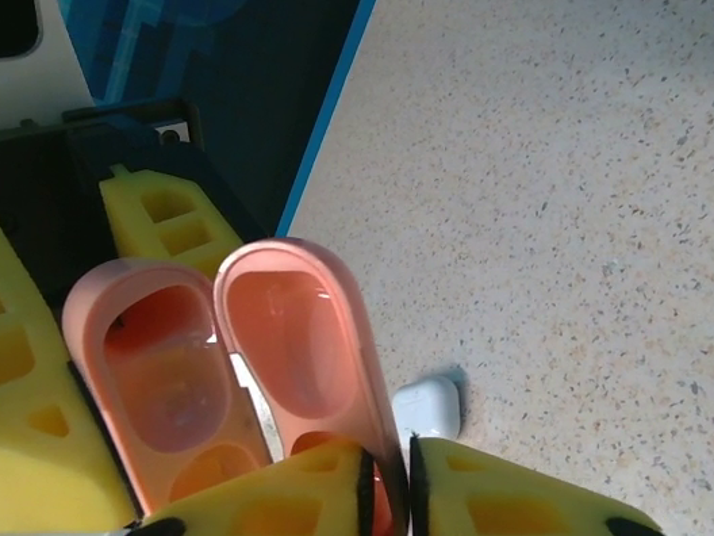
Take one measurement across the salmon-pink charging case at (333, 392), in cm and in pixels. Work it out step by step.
True span: about 5.0 cm
Edge pixels: (253, 244), (406, 527)
Span in the image = sqrt((406 - 253)^2 + (527 - 244)^2) = 322 px
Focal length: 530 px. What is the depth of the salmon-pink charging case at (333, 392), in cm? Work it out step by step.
Depth = focal length * true span / span in the image = 530 * 5.0 / 322 = 8.2 cm
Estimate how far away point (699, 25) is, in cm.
26.1
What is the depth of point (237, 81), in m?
0.664
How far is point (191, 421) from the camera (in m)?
0.087
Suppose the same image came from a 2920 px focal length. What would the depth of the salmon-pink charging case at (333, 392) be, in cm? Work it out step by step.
Depth = focal length * true span / span in the image = 2920 * 5.0 / 322 = 45.3 cm
